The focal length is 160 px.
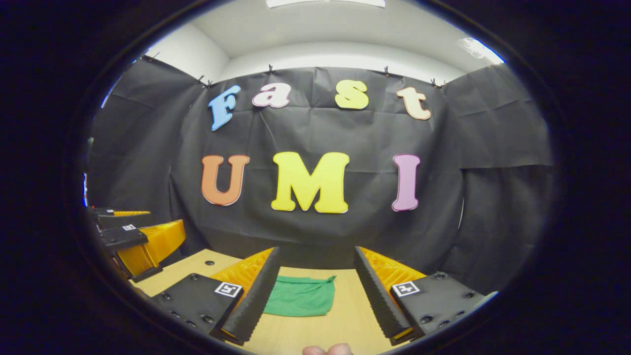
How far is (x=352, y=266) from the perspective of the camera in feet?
2.244

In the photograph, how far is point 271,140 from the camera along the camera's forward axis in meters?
0.745

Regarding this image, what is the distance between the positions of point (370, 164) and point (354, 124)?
0.258 m

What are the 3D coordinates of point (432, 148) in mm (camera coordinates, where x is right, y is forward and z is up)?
(647, 689, 206)

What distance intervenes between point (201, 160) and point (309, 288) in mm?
935

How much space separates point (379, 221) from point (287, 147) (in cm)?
59.3

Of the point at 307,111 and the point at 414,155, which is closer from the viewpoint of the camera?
the point at 414,155

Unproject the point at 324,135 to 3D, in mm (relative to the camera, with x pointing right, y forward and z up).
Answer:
(39, 748, 252)

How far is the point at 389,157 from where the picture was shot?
71.0cm

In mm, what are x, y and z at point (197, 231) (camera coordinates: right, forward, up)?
(-701, 692, -336)

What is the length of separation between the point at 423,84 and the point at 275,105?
1.079 m

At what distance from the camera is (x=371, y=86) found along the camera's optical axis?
77.7 centimetres

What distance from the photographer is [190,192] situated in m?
0.706

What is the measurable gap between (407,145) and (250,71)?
1.198 meters

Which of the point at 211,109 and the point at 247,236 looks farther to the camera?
the point at 211,109

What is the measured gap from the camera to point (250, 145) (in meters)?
0.749

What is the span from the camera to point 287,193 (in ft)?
2.334

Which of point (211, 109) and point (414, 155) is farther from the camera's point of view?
point (211, 109)

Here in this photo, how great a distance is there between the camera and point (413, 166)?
2.219ft

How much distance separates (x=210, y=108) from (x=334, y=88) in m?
0.817

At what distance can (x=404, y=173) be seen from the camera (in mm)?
677
